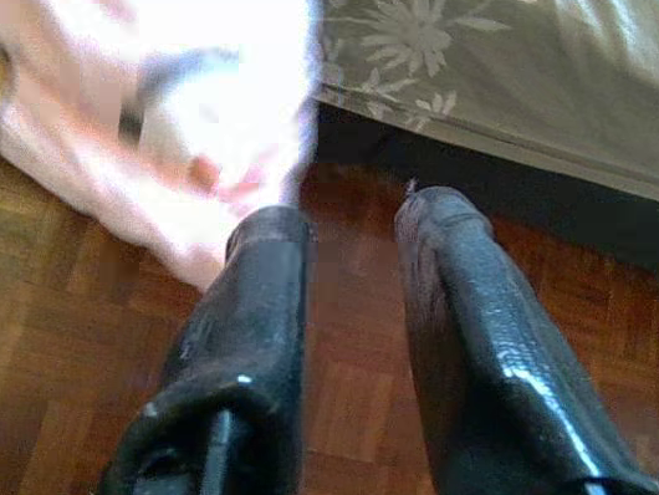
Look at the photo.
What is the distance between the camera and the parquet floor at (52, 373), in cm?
Roughly 62.0 centimeters from the viewpoint.
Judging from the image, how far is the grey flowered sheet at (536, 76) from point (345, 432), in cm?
Looks like 55.8 centimeters.
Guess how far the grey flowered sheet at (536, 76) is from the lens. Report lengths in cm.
Estimated at 49.3 centimeters.
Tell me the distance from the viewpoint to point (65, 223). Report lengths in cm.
That's 64.1 centimeters.
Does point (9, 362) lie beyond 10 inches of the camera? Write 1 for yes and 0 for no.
1
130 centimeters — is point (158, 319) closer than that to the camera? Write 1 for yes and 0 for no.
1
